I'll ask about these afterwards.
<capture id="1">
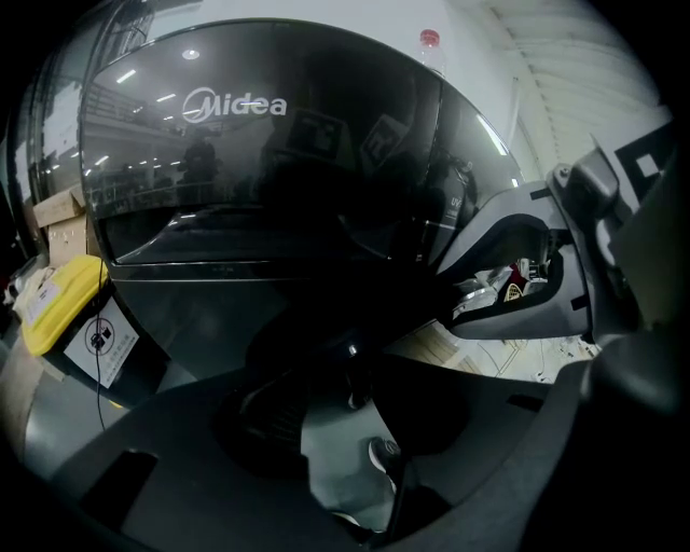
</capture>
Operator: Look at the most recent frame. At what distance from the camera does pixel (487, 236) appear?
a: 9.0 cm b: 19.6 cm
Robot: a
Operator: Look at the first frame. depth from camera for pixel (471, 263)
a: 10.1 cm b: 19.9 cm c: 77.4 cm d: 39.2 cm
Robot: a
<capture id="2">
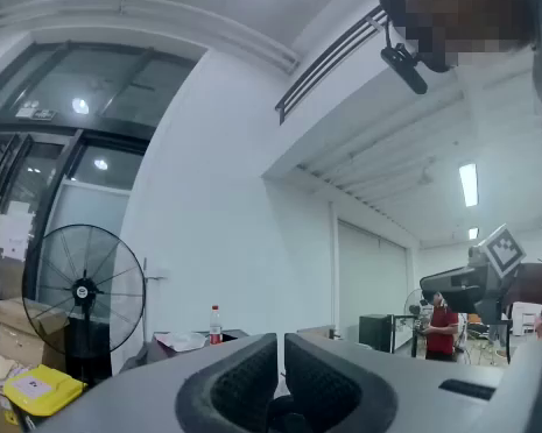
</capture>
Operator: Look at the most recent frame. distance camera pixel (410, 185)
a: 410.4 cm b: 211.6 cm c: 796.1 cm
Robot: b
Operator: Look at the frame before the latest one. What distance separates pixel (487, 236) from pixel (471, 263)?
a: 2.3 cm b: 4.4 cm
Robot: a
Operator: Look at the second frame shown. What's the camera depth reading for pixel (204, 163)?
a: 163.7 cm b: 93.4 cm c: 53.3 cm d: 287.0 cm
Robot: a
